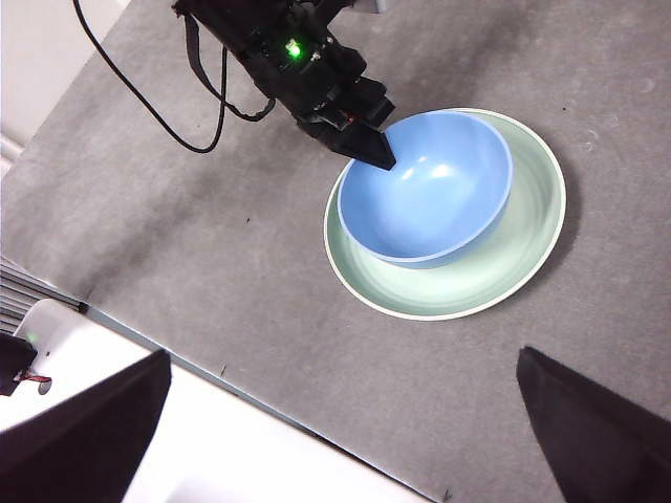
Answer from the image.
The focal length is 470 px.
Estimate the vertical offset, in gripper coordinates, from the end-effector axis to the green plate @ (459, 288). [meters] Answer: down 0.093
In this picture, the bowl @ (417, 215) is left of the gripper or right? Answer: right
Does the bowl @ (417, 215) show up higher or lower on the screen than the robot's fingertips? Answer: higher
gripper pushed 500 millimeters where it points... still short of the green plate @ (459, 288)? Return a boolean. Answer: false
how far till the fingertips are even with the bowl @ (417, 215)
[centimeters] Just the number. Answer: 29.3
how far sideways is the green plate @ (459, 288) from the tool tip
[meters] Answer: right 0.092
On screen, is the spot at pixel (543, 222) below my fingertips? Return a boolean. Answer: false
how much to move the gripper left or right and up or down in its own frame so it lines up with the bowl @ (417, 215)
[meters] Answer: right 0.065 and down 0.049
